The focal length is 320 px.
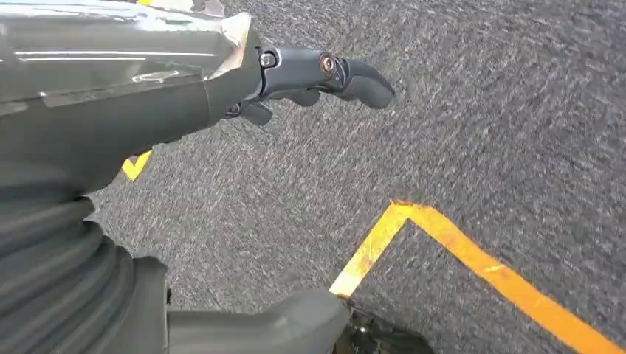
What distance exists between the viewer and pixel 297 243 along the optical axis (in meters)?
0.761

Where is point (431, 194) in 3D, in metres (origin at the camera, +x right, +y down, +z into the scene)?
(0.226, 0.024, 0.649)

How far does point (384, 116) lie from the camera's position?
700 millimetres

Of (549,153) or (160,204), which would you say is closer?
(549,153)

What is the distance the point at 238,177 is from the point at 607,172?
77.3 centimetres

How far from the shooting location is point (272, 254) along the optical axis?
0.787 metres

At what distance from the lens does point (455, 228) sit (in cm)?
62.5

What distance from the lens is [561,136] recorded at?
1.859 feet

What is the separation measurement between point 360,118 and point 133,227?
78.7cm

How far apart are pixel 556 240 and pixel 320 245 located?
0.460 m

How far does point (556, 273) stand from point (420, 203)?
26.2 cm

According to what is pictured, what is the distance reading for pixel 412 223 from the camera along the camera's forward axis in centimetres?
65.9

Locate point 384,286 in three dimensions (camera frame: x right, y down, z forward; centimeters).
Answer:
(13.4, 22.0, 67.3)

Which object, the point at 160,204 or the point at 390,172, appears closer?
the point at 390,172

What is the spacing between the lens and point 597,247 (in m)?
0.535

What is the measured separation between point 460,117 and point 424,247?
27.2 centimetres

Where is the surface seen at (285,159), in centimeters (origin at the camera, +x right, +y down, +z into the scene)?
(-8.8, -5.8, 79.3)

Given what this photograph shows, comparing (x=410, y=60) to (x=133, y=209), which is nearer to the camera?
(x=410, y=60)

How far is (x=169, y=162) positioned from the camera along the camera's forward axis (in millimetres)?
955

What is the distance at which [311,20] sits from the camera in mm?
793

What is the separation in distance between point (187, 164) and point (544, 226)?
2.877ft
